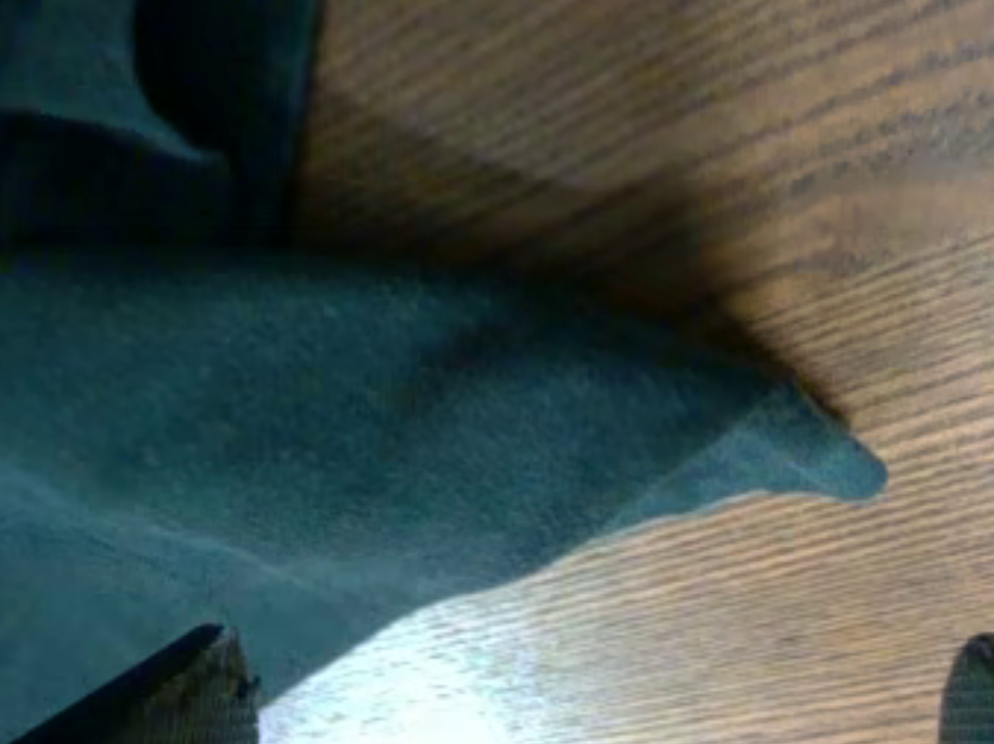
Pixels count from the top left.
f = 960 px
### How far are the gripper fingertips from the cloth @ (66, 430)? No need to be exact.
101 mm

